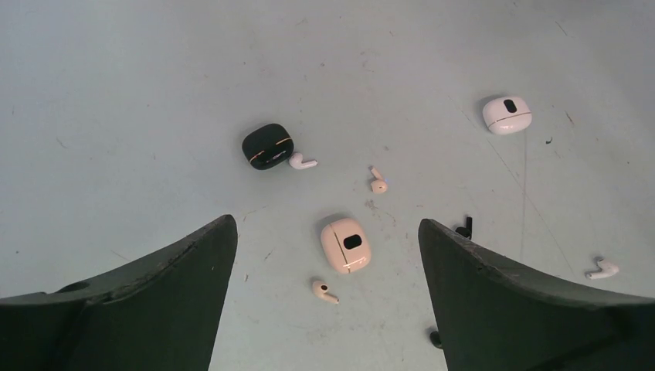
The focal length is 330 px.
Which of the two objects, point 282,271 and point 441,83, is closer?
point 282,271

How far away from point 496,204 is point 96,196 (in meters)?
0.445

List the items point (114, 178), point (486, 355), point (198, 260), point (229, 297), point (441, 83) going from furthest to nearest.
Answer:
point (441, 83), point (114, 178), point (229, 297), point (198, 260), point (486, 355)

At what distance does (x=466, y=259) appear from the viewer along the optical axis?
0.098 m

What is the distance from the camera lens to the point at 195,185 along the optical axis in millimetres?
366

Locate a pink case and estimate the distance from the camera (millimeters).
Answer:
[344, 245], 331 millimeters

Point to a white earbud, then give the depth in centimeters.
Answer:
[299, 164], 37.3 centimeters

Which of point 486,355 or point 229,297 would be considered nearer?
point 486,355

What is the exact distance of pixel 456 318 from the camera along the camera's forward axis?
104 millimetres

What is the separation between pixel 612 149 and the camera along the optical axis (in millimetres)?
406

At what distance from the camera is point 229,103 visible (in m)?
0.398

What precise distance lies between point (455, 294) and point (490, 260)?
1.6 cm

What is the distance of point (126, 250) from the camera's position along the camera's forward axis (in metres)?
0.343

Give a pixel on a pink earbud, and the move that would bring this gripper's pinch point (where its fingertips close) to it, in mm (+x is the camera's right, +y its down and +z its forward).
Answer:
(323, 289), offset (-4, 88, 190)

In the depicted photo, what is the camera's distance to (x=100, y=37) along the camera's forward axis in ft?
1.365

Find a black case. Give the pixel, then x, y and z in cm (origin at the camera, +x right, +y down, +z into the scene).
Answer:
(267, 145), at (-6.7, -4.4, 35.7)

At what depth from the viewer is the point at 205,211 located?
14.12 inches

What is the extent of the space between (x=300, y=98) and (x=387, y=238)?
0.196 meters

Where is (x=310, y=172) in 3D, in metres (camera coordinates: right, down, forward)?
(-0.022, -0.015, 0.378)

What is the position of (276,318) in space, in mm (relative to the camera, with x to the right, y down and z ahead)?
(-53, 132, 331)

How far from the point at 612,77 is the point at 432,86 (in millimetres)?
247
